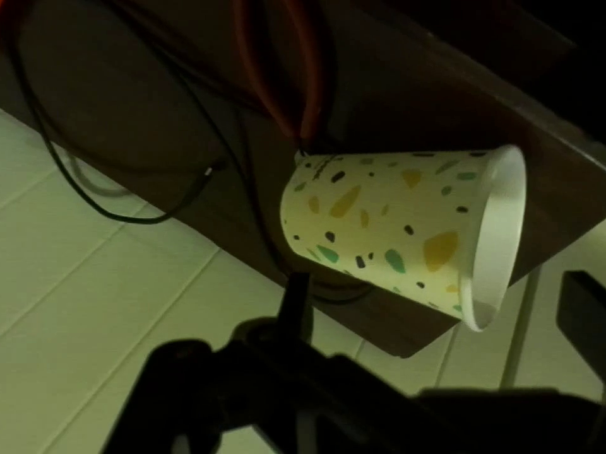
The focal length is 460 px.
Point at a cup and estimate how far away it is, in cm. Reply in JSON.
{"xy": [388, 227], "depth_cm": 21.6}
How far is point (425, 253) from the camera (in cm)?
20.5
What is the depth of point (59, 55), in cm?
34.5
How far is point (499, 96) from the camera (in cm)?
22.2
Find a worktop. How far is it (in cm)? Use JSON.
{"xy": [399, 328], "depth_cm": 39.2}
